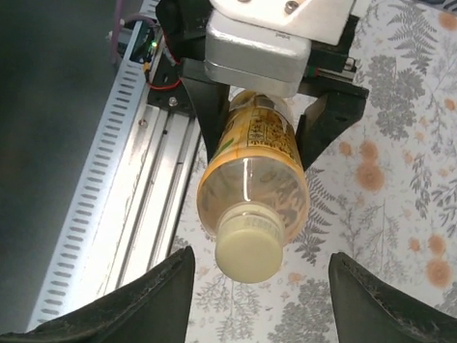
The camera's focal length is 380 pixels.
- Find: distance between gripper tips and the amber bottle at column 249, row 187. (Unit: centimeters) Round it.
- 5 cm, roughly.
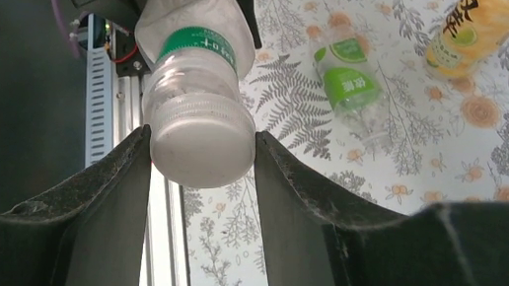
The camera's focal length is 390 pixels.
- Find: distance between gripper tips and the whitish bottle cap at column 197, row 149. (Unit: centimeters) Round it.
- 1 cm, roughly.
